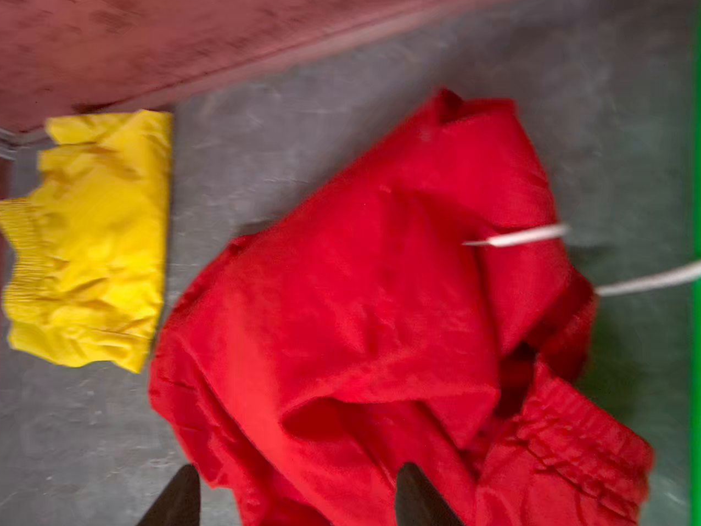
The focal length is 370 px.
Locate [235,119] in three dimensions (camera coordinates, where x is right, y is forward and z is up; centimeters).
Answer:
(-14.1, 43.6, 16.2)

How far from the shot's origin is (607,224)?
32.2cm

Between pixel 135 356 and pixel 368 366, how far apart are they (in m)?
0.313

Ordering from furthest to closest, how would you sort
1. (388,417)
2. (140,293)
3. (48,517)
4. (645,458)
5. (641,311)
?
(48,517) → (140,293) → (641,311) → (388,417) → (645,458)

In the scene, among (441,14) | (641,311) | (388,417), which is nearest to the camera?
(388,417)

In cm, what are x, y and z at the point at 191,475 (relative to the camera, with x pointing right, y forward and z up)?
(-3.9, 8.5, -4.9)

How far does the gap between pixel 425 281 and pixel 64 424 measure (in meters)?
0.543

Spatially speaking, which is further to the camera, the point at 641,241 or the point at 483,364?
the point at 641,241

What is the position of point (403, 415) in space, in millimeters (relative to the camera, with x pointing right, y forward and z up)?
(38, 285, -109)

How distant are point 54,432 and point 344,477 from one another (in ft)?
1.565

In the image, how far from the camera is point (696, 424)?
247 mm

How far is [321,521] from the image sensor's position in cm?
30.8

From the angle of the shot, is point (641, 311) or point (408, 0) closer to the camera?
point (641, 311)

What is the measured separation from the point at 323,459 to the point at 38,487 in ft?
1.681

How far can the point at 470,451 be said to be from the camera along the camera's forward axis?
284mm

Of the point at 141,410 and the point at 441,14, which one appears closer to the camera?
the point at 441,14

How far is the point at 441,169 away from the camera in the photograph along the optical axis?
9.85 inches

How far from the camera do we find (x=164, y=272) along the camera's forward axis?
17.07 inches

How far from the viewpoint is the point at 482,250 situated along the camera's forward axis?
0.876ft

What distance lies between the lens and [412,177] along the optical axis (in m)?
0.252

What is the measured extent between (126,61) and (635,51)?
520mm

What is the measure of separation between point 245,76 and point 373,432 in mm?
392

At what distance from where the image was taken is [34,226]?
0.451 meters
